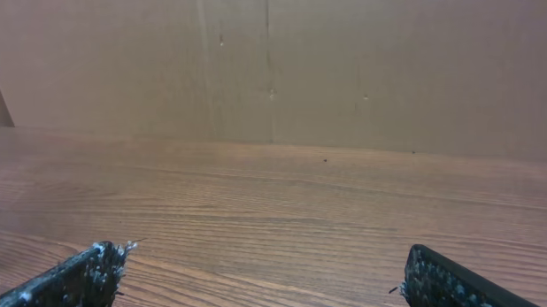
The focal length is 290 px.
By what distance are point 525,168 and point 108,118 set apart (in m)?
0.924

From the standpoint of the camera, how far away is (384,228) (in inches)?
15.20

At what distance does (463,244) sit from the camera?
1.164 feet

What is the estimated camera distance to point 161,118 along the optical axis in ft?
2.319

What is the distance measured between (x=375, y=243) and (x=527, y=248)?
0.177 m

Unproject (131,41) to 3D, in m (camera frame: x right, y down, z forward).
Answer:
(-0.322, -0.255, 0.639)

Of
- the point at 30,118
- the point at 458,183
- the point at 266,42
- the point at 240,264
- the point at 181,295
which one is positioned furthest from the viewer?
the point at 30,118

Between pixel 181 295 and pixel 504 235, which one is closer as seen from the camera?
pixel 181 295

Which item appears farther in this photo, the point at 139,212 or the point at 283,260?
the point at 139,212

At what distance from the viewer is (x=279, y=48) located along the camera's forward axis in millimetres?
572

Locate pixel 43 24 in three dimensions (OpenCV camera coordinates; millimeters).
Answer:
(-557, -314, 676)

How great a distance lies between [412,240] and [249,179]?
0.904 feet

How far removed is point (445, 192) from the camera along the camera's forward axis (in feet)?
1.498

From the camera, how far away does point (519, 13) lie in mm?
462

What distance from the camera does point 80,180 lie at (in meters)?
0.539

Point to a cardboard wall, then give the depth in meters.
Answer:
(270,65), 0.590 meters

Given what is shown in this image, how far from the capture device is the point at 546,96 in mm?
500

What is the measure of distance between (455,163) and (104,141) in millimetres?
788
